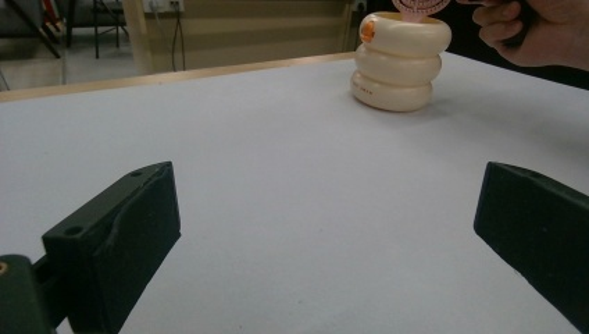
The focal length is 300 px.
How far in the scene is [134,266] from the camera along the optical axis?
6.8 cm

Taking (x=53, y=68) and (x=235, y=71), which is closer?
(x=235, y=71)

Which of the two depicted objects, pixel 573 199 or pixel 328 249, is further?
pixel 328 249

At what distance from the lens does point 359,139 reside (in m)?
0.306

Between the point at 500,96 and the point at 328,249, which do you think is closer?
the point at 328,249

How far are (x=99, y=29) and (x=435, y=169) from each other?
12.031 ft

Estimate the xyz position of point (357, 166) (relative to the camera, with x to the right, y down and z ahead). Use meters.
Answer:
(0.055, -0.001, 0.266)

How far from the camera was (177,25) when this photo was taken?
1.388 meters

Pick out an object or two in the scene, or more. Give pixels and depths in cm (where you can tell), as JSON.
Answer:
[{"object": "brush", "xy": [417, 4]}, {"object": "holder", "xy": [399, 68], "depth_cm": 33.3}]

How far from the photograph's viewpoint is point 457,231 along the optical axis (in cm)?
20.8

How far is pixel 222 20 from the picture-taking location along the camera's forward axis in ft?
4.840

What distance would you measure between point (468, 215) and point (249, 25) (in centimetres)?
157.5

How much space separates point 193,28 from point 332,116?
1345 millimetres

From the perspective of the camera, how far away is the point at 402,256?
186 millimetres

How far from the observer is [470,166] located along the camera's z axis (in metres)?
0.280

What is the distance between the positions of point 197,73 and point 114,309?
1.574 ft

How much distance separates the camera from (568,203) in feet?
0.231

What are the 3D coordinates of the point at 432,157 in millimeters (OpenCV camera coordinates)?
(132, -9, 288)
